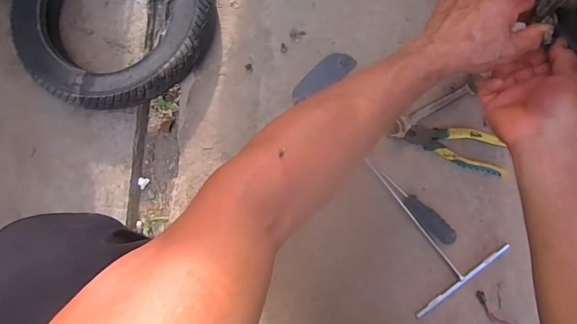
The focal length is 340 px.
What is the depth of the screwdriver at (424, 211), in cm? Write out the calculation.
Opposite edges: (384, 175), (450, 244)
Actual size across the view ≈ 15.7 cm
Size in pixels = √((450 − 384)² + (244 − 175)²) = 95 px
Distance from the camera = focal length × actual size / size in pixels = 340 × 15.7 / 95 = 56.2 cm
